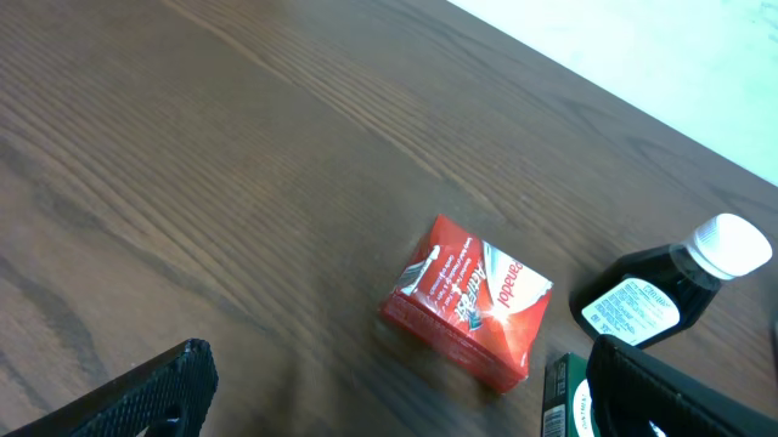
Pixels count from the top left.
Q1. Side of the red box near column 468, row 302 with respect to the end effector: left or right?
A1. The answer is right.

Q2. Find the distance between the bottle near column 663, row 291 and the camera.
A2. 22.1 centimeters from the camera.

Q3. Where does the bottle near column 663, row 291 sit laterally compared with the fingertips?
A3. Close to 15.5 centimeters right.

